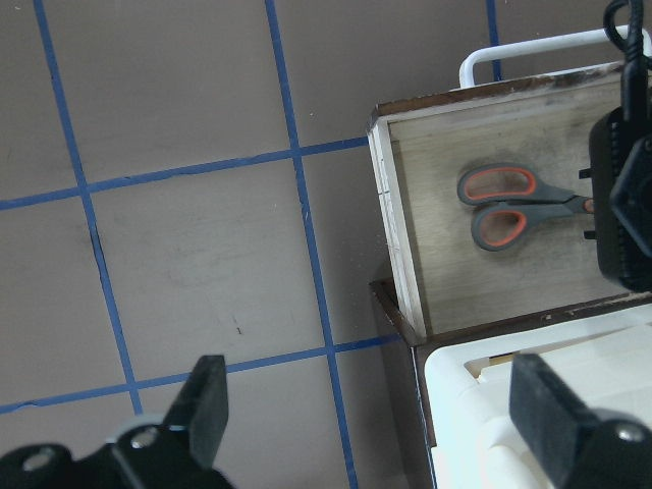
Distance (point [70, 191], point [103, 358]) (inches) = 7.7
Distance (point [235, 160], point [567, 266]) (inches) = 14.1
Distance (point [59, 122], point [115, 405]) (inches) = 13.0
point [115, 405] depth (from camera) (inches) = 22.3
